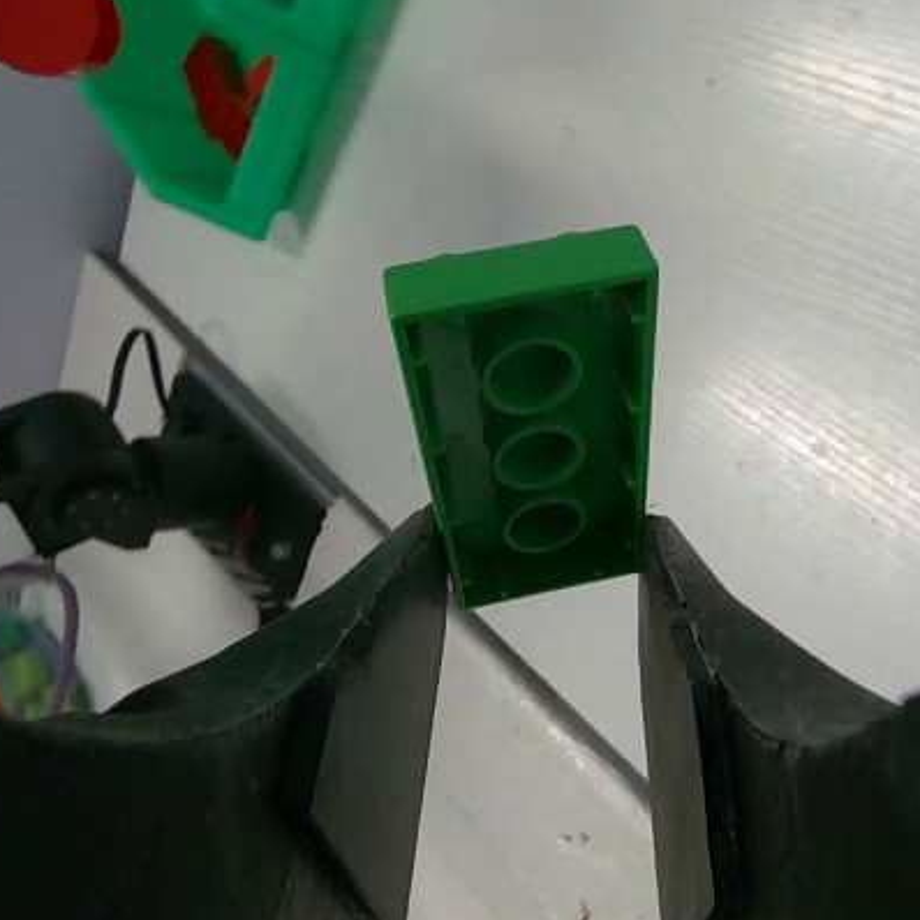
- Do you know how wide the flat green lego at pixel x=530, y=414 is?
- Around 31 millimeters across.
